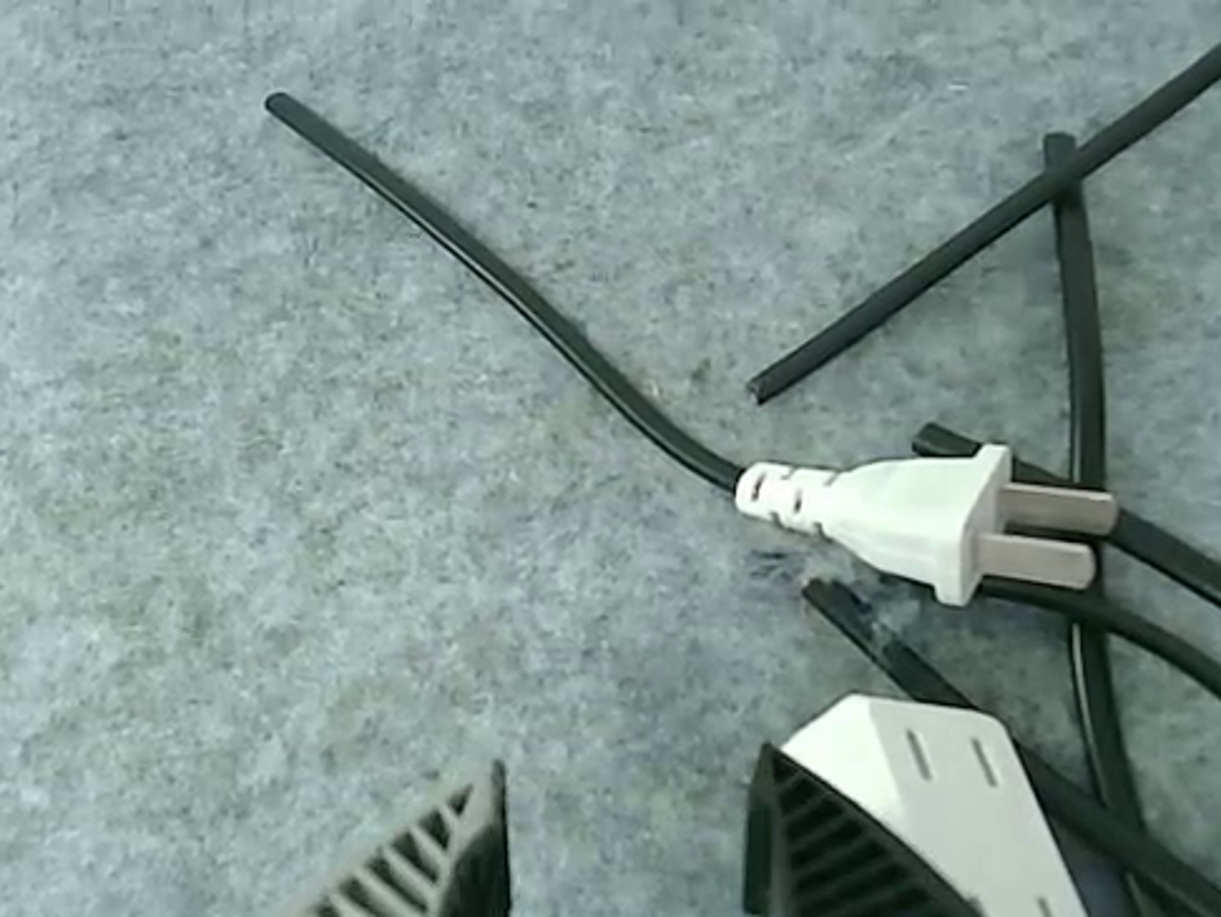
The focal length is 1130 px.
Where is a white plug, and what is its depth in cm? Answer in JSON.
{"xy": [923, 521], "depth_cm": 16.0}
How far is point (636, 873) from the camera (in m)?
0.169
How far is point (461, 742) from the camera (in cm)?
18.0
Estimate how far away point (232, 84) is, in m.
0.233
